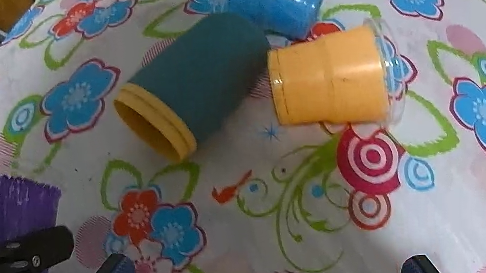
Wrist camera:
To pick up the orange cup, how wide is it across? In inches, please. A rough figure will do.
Answer:
Something like 3 inches.
